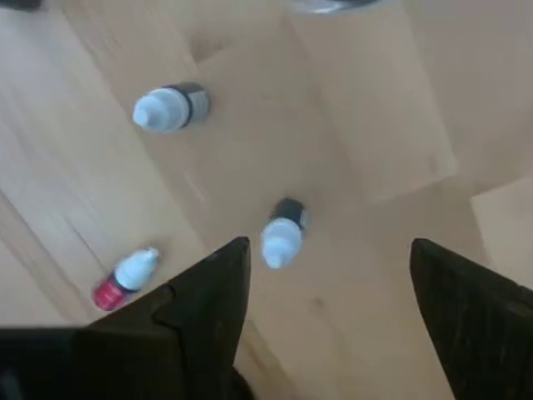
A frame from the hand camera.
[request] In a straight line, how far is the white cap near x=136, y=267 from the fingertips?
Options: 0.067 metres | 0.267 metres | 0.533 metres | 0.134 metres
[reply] 0.134 metres
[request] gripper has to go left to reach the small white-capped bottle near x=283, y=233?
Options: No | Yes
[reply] Yes
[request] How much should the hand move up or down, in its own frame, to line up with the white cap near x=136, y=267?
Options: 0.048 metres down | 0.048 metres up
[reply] 0.048 metres down
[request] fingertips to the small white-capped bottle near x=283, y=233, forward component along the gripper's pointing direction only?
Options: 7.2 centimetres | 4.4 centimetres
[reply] 4.4 centimetres
